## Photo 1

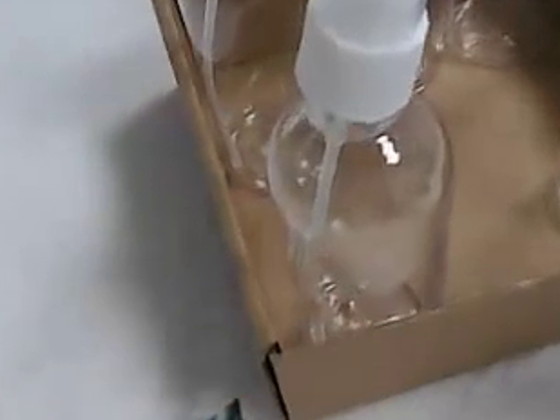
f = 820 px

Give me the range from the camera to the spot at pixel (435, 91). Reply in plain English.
The spot at pixel (435, 91) lies at roughly 34.3 cm from the camera.
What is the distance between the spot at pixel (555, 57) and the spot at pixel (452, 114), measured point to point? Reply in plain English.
distance from the spot at pixel (555, 57) to the spot at pixel (452, 114) is roughly 5.2 cm
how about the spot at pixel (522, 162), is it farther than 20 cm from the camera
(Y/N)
Y
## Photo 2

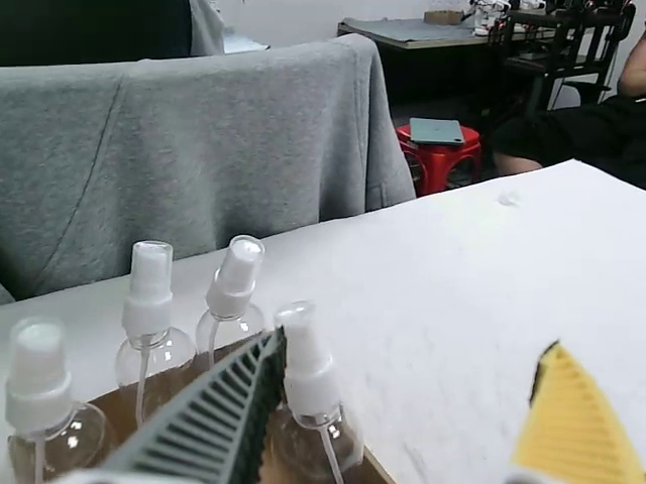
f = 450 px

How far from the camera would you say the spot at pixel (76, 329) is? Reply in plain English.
The scene depth at the spot at pixel (76, 329) is 43.9 cm.
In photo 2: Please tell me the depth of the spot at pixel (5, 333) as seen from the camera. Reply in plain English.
The z-distance from the camera to the spot at pixel (5, 333) is 44.3 cm.
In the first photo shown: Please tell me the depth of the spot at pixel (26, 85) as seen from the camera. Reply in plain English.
The spot at pixel (26, 85) sits 35.9 cm from the camera.
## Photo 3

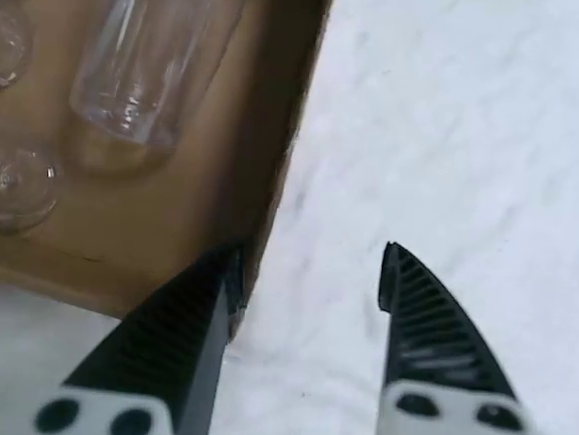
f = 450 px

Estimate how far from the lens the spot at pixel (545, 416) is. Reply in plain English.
The camera is separated from the spot at pixel (545, 416) by 18.6 cm.
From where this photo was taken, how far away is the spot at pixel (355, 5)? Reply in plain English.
The distance from the camera to the spot at pixel (355, 5) is 20.0 cm.
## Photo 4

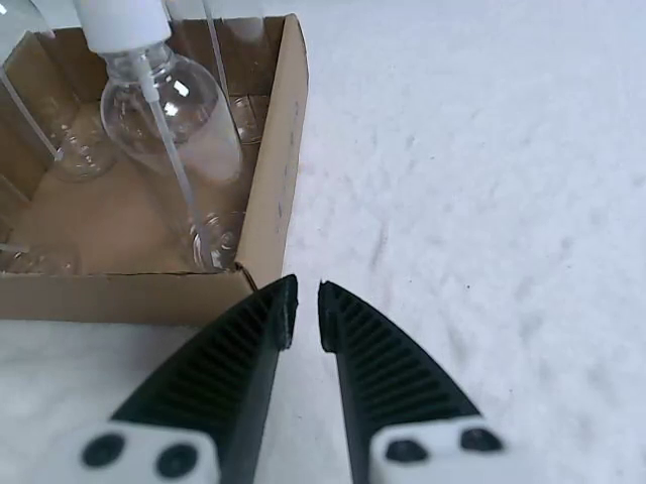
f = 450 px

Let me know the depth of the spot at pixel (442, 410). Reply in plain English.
The camera sees the spot at pixel (442, 410) at a depth of 8.8 cm.
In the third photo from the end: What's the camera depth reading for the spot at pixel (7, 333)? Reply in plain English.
The distance from the camera to the spot at pixel (7, 333) is 44.3 cm.
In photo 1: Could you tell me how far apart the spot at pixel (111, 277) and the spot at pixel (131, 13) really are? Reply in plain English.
Measured in 3D, the distance from the spot at pixel (111, 277) to the spot at pixel (131, 13) is 13.6 cm.
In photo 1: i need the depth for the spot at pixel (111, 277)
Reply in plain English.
Relative to the camera, the spot at pixel (111, 277) sits at a depth of 29.4 cm.
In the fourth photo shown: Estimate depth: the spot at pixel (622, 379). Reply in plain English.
The depth of the spot at pixel (622, 379) is 17.5 cm.
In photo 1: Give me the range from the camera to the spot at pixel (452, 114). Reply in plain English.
The camera sees the spot at pixel (452, 114) at a depth of 33.4 cm.
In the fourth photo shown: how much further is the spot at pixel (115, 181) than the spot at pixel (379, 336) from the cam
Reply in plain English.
Relative to the camera, the spot at pixel (115, 181) is deeper than the spot at pixel (379, 336) by 15.2 cm.
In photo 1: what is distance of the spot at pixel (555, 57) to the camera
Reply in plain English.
The distance from the camera to the spot at pixel (555, 57) is 34.2 cm.
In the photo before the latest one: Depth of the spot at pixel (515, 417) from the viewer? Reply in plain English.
Measured from the camera, the spot at pixel (515, 417) is 7.6 cm away.
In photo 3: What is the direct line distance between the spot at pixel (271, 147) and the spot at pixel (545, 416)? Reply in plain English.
In the real scene, the spot at pixel (271, 147) and the spot at pixel (545, 416) are separated by 15.8 cm, point to point.
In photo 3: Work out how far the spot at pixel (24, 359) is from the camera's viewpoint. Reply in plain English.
Seen from the camera, the spot at pixel (24, 359) lies at a depth of 19.2 cm.
